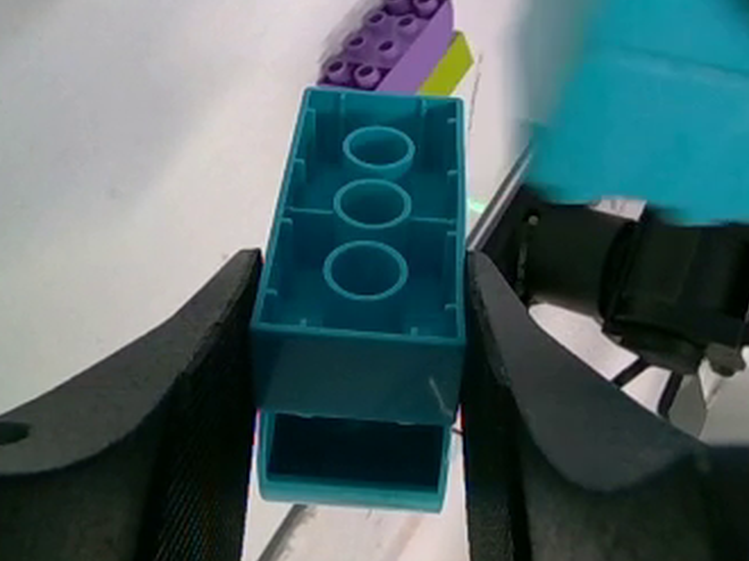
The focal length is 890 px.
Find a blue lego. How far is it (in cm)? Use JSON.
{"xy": [359, 325], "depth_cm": 13.0}
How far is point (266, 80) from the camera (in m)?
0.350
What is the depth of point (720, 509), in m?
0.038
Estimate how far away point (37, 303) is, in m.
0.286
